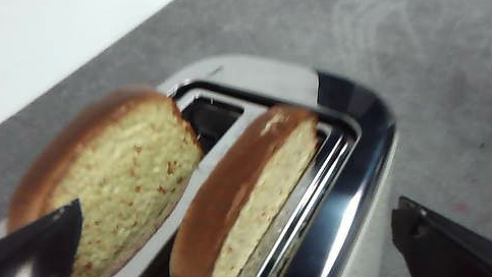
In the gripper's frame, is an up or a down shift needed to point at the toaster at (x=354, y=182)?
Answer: Down.
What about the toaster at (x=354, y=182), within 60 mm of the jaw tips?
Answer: No.
